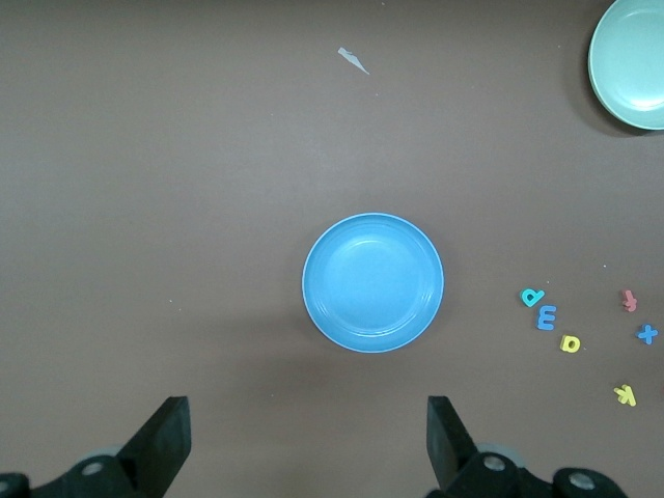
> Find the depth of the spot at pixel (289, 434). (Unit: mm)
About 600 mm.
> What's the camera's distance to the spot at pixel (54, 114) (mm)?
About 552 mm.
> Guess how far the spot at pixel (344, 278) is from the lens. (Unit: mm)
About 578 mm.
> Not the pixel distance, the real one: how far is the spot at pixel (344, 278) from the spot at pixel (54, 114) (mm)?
About 464 mm.
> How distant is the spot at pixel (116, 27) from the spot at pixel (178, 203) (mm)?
About 252 mm.
